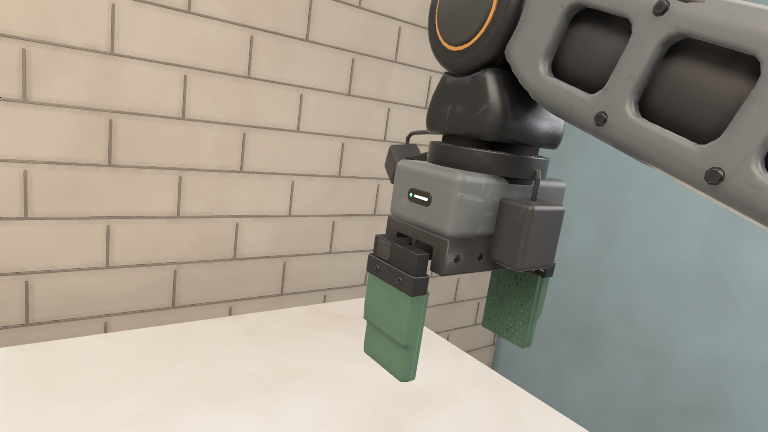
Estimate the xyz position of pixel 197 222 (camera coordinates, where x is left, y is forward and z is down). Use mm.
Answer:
(632, 1598, 22)

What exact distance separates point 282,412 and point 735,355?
5.918ft

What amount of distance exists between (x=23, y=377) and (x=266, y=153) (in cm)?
94.2

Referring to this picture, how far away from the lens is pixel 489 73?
0.778 feet

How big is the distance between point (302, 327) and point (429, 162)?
4.298 ft

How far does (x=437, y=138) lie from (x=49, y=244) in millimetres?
1508

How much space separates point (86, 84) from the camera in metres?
1.323

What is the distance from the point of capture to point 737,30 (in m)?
0.147

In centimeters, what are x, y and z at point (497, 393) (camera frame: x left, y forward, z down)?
(-30.5, 126.6, 47.7)

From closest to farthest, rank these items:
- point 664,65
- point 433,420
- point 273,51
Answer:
point 664,65 < point 433,420 < point 273,51

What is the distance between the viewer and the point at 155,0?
137.3 cm

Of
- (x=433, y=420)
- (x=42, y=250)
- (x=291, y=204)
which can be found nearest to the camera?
(x=433, y=420)

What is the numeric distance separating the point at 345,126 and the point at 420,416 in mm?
1129

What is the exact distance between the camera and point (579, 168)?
2376 mm

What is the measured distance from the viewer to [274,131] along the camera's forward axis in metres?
1.682

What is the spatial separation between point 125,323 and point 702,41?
1.722 meters

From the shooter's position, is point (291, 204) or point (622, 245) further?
point (622, 245)

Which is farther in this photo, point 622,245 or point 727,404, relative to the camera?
point 622,245

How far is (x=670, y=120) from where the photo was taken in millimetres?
175

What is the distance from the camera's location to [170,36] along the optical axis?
4.651 ft

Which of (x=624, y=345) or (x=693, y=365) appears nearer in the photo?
(x=693, y=365)

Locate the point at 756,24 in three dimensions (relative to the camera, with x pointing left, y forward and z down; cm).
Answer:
(-11.4, 14.4, -5.8)

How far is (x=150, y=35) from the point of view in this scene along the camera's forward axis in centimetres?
138.7
